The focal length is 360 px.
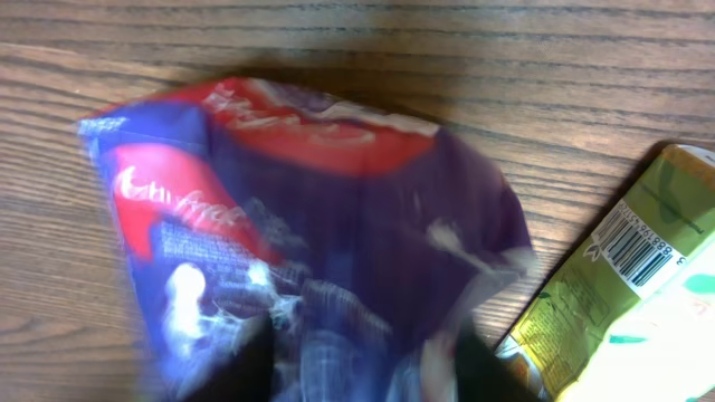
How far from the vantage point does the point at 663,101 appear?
0.424ft

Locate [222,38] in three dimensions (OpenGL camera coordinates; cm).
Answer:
(-5.1, 6.1, -13.5)

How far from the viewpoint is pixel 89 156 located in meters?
0.167

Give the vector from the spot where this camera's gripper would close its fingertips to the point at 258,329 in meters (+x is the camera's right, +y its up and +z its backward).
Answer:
(-0.022, 0.005, 0.013)

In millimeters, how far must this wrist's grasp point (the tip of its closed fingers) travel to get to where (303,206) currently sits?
35

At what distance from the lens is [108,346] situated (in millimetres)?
239

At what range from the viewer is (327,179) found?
0.101 m

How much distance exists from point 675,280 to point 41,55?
9.71 inches

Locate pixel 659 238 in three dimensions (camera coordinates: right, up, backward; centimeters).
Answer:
(9.7, -1.2, -11.6)

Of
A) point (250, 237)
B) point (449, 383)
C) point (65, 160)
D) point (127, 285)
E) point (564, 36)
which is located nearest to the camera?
point (449, 383)

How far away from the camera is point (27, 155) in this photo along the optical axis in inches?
6.73

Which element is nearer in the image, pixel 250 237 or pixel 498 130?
pixel 250 237

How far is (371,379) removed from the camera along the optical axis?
0.243ft

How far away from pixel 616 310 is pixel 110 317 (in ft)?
0.876

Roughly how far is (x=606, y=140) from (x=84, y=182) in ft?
0.761

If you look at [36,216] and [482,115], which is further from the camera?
[36,216]

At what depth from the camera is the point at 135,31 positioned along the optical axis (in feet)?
0.451

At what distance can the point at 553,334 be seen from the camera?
0.518 ft

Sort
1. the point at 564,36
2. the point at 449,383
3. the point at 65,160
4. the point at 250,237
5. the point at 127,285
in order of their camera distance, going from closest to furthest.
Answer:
1. the point at 449,383
2. the point at 250,237
3. the point at 564,36
4. the point at 65,160
5. the point at 127,285

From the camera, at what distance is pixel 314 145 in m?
0.108

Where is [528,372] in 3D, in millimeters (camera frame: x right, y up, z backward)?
(80, -81, -171)

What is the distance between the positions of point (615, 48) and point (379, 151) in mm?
91

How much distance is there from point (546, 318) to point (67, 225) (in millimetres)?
245

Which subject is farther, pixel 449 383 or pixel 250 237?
pixel 250 237

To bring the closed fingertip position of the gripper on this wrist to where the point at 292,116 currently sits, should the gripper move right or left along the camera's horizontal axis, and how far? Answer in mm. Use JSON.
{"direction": "left", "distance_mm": 21}

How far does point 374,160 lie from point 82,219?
6.68 inches

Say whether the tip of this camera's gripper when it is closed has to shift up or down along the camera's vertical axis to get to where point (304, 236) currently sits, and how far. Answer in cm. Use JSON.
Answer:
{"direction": "up", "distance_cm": 2.5}
